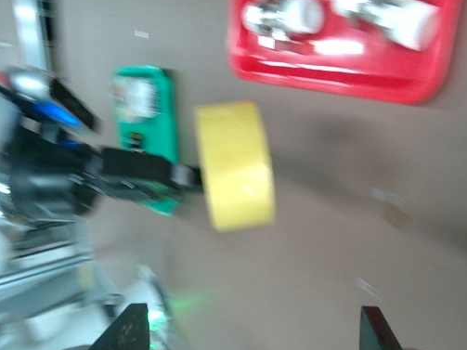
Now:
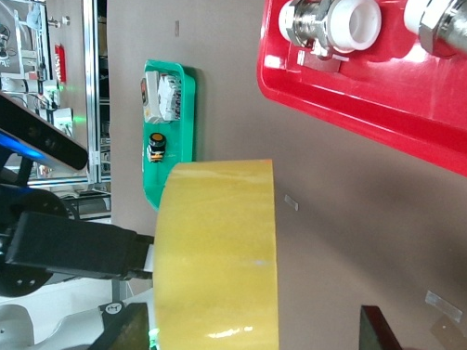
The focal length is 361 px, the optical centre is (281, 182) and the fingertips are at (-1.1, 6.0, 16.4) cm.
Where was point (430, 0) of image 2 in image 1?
out of view
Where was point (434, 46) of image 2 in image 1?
[356, 23]
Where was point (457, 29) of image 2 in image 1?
[368, 11]
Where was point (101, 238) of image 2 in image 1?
[152, 160]
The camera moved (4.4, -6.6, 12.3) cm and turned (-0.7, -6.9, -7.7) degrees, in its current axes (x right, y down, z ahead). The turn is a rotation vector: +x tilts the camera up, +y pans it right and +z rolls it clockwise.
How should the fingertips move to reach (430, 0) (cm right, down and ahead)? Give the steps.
In image 1: out of view, so can't triangulate
Estimated depth ≈ 22.1 cm
Right of the camera ≈ 9.2 cm
Down from the camera ≈ -11.3 cm
From the fingertips = (right, down, depth) − fingertips = (9.2, -11.3, 22.1) − (-1.1, 6.0, 16.4) = (10.3, -17.3, 5.7) cm
Would closing now pinch that exact spot? no
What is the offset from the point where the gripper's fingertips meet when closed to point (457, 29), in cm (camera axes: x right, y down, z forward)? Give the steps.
In image 1: (368, 11)
Lens distortion: small
With the camera's turn undone = (368, 11) rotated by (0.7, 6.9, 7.7) degrees = (440, 15)
Parallax in x = 440 − 457 = -17 px
Pixels from centre = 440 − 281 = 159 px
Depth = (focal length × move right − pixels from centre × move ahead) / parallax = (361 × 4.4 − 159 × 12.3) / (-17) = (1588.4 − 1955.7) / (-17) = -367.3 / (-17) = 21.6 cm
Right of the camera ≈ 10.6 cm
Down from the camera ≈ -9.3 cm
From the fingertips = (right, down, depth) − fingertips = (10.6, -9.3, 21.6) − (-1.1, 6.0, 16.4) = (11.7, -15.3, 5.2) cm
Would closing now pinch that exact spot? no
